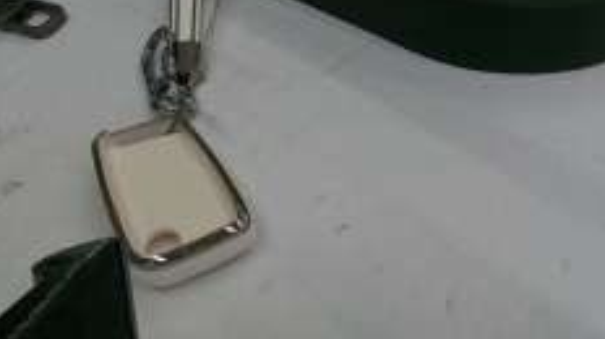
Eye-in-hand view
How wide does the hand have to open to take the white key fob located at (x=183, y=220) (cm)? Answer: 3.9
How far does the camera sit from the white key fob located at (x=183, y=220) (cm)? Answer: 18.0
